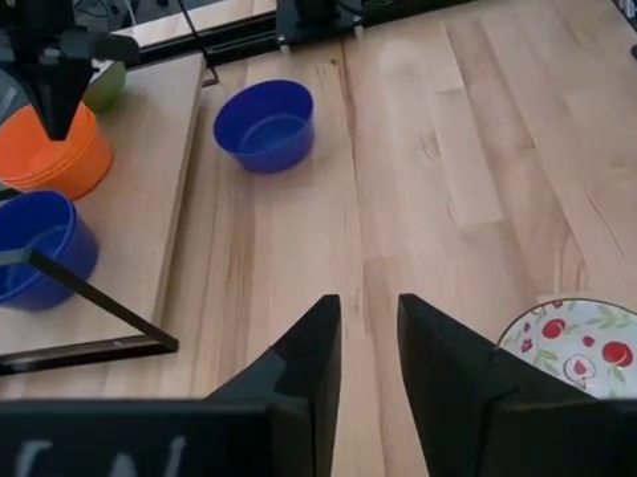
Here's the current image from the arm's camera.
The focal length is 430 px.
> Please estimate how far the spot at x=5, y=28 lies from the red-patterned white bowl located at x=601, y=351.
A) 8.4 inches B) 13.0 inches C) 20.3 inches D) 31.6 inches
C)
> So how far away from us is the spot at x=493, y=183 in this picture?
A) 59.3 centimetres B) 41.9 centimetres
B)
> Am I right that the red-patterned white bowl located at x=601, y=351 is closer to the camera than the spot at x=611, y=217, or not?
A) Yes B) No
A)
